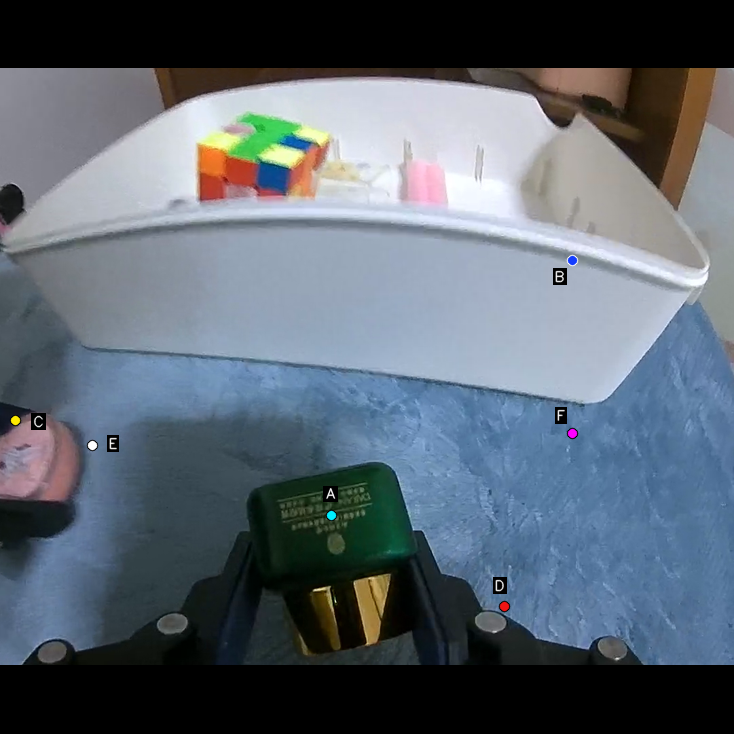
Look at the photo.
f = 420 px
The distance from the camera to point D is 11.5 centimeters.
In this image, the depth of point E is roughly 15.7 centimeters.
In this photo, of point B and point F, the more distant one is point F.
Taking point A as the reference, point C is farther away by 3.0 centimeters.
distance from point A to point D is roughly 7.2 centimeters
